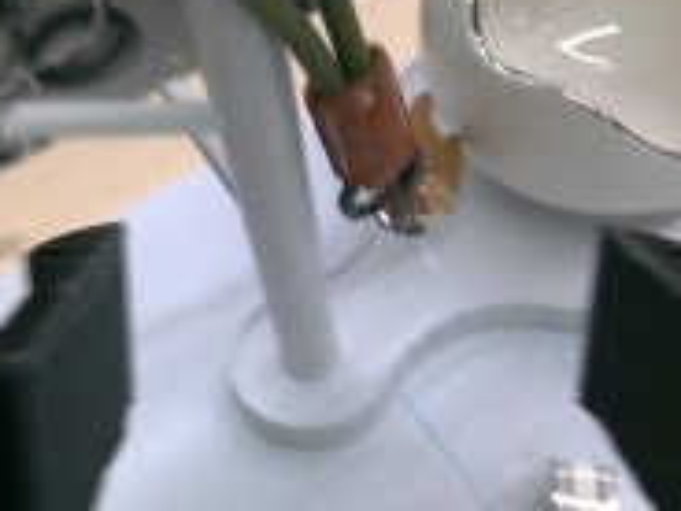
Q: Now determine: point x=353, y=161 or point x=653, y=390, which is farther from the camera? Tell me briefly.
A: Point x=353, y=161.
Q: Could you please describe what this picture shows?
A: A white stand with a curved base sits on a pale surface between two dark gripper fingers, with green straps ending in a reddish-brown piece and metal clasp hanging beside it and a shiny white bowl-like dish behind.
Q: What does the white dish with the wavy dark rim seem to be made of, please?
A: Glazed ceramic or porcelain
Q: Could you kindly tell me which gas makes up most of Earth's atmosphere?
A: Nitrogen makes up most of Earth's atmosphere.
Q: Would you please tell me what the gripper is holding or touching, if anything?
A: The gripper doesn't appear to be holding anything, as its fingers are apart with open space between them.
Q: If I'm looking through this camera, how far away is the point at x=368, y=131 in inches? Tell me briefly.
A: The point at x=368, y=131 sits about 7.1 inches away.
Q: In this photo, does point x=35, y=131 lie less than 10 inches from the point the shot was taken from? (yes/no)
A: Yes
